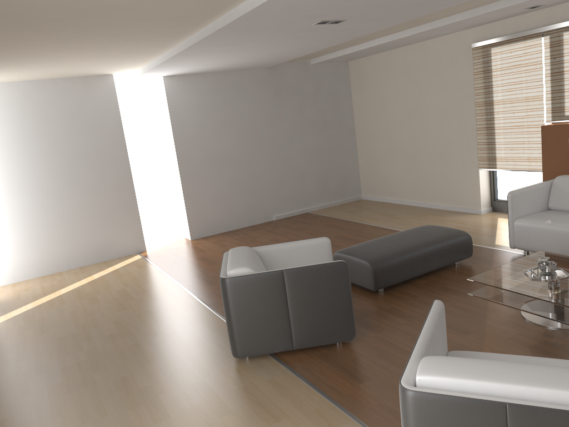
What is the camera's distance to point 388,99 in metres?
8.13

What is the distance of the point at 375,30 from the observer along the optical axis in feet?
18.2

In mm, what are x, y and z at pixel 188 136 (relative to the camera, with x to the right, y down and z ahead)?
(-1475, -1177, 7537)

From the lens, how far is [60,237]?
22.3 feet

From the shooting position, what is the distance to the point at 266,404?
3012 millimetres

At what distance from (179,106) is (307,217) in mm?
2728

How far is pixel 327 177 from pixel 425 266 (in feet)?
14.3

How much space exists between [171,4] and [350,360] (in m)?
2.83

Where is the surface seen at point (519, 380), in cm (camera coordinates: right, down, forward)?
(81, 58, 171)

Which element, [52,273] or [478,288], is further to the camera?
[52,273]

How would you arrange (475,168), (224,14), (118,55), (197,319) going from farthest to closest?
1. (475,168)
2. (118,55)
3. (197,319)
4. (224,14)

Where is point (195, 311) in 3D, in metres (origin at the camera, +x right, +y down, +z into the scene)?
(-0.84, 0.93, 4.69)

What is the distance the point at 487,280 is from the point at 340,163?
215 inches

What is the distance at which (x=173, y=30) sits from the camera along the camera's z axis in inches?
177

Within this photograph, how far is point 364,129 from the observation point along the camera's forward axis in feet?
29.0

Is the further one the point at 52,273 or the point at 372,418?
the point at 52,273

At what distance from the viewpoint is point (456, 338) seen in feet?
11.5

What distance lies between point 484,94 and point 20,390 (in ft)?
20.1

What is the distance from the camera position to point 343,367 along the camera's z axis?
332cm

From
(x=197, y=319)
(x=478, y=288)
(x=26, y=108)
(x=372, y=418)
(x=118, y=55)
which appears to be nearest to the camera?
(x=372, y=418)

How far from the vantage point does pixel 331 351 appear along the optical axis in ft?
11.7

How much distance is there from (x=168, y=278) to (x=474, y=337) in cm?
361

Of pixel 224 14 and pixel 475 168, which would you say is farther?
pixel 475 168
